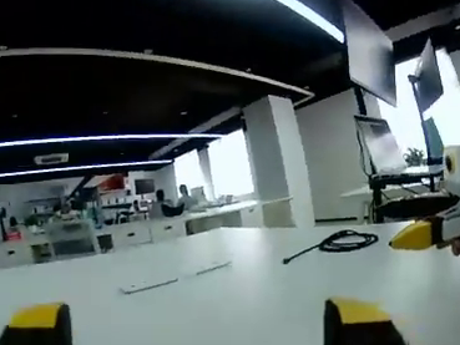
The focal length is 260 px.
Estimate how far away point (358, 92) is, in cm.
89.6
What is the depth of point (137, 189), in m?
5.64
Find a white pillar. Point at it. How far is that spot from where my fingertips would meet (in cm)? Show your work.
Where the fingertips would meet: pixel (188, 286), depth ≈ 12.4 cm
White pillar: pixel (276, 148), depth ≈ 454.9 cm
Forward = object depth − fingertip depth = 454.9 − 12.4 = 442.5 cm
Right of the fingertips ≈ 148.4 cm
Down from the fingertips ≈ -70.0 cm
Distance = √(forward² + right² + down²) = √(442.5² + 148.4² + (-70.0)²) = 471.9 cm
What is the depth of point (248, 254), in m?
0.71
